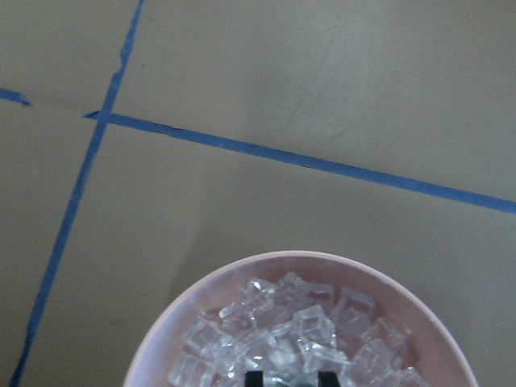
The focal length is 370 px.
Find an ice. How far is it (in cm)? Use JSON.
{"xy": [312, 326], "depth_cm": 25.0}
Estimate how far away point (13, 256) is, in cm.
32.6
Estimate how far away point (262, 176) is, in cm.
33.1
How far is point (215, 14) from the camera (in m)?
0.364
